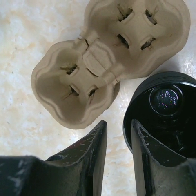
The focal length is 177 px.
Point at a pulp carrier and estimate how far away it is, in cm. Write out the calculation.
Pixel: (110, 61)
Opposite edges: (84, 18), (133, 78)
Apparent size = √((133 − 84)² + (78 − 18)²) = 77 px
Real size ≈ 8.8 cm
Distance from the camera = focal length × real size ÷ apparent size = 177 × 8.8 ÷ 77 = 20.2 cm
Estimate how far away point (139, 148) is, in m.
0.10
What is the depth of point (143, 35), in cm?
23.5
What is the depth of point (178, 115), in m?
0.24
